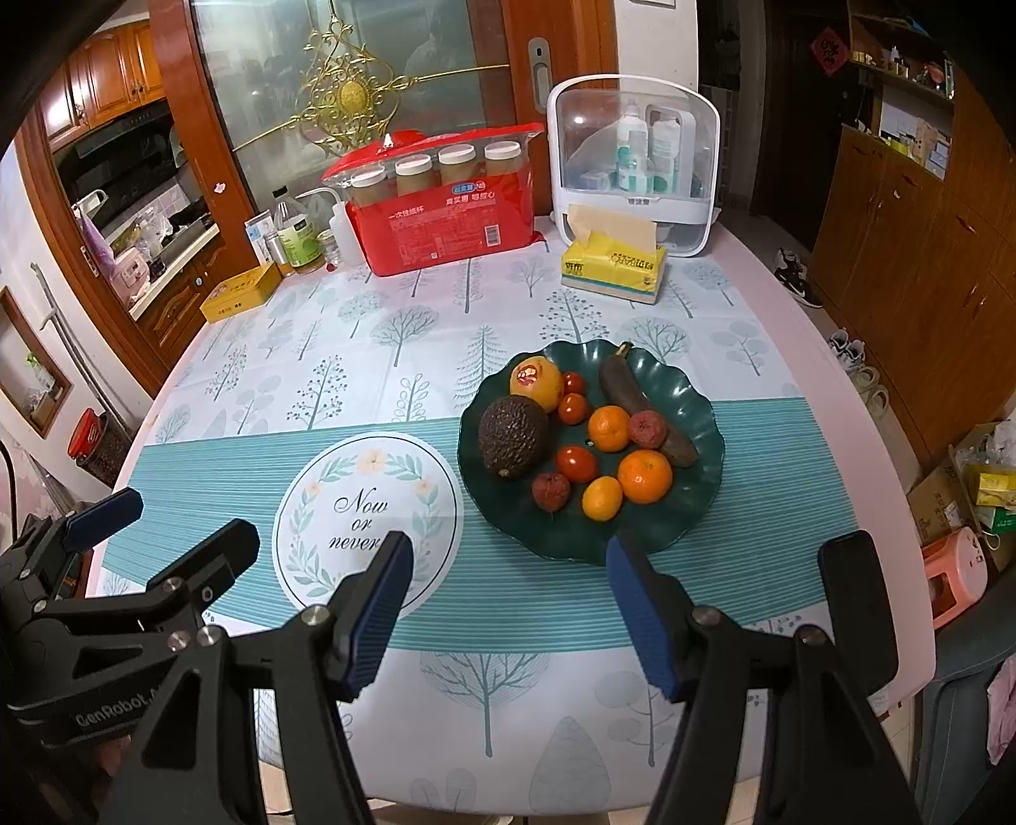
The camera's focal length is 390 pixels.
For the yellow tissue box at column 604, row 264 and the dark avocado at column 513, row 433, whose distance to the camera is larger?
A. the dark avocado B. the yellow tissue box
B.
Could you tell me the width of the dark avocado at column 513, row 433?
A. 58 mm B. 29 mm
A.
Find the depth of the red tomato at column 573, row 459.
A. 528 mm B. 188 mm C. 113 mm D. 316 mm
D.
Can you estimate how far the yellow tissue box at column 604, row 264 is from the dark avocado at column 513, row 433?
A. 575 mm B. 1111 mm C. 298 mm
C.
